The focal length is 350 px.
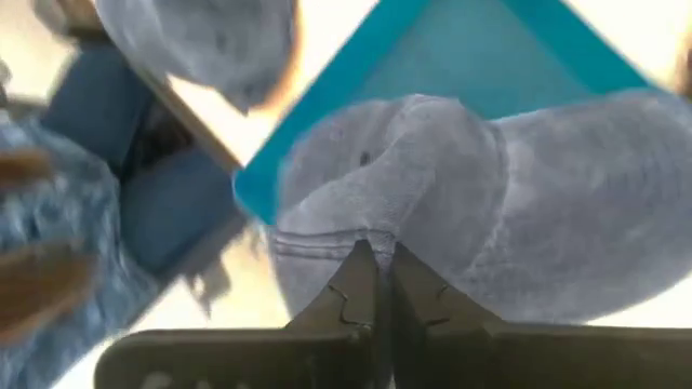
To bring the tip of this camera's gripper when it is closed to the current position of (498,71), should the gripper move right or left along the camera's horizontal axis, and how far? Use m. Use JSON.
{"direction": "right", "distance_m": 0.109}

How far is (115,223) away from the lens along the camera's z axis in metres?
0.738

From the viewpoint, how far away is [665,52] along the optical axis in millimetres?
238

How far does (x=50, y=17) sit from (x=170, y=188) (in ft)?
1.468

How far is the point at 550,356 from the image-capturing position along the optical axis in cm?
3.5

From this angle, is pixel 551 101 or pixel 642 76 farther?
pixel 551 101

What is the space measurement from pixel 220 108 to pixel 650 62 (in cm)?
36.2

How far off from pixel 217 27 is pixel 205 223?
1.792 feet

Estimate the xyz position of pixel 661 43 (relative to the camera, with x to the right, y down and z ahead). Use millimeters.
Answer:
(218, -105, 237)

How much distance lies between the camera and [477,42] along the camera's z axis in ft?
0.876

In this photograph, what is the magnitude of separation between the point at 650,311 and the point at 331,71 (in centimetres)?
32.7

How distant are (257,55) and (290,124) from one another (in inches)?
2.69

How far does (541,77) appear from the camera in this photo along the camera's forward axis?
25.9 cm

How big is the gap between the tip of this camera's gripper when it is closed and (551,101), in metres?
0.229

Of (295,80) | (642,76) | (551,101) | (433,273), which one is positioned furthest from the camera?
(295,80)

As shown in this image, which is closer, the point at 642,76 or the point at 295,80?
the point at 642,76

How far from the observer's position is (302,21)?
309 mm

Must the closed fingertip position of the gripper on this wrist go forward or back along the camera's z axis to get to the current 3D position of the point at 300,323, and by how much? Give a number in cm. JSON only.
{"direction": "back", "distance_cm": 5.0}

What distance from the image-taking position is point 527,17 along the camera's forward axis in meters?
0.251

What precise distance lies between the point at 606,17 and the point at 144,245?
84.0 centimetres

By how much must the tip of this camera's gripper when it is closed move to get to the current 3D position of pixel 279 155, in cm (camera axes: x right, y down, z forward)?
(-7.2, -5.9, 23.0)

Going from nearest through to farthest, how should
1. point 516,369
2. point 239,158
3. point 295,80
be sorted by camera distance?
point 516,369
point 295,80
point 239,158

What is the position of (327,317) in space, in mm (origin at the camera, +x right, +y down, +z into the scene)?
(-3, 21, 61)

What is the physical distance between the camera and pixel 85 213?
0.696 metres

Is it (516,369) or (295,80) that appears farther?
(295,80)

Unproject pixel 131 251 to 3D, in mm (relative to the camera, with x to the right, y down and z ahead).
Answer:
(-462, 119, 761)

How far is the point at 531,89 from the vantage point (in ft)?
0.862
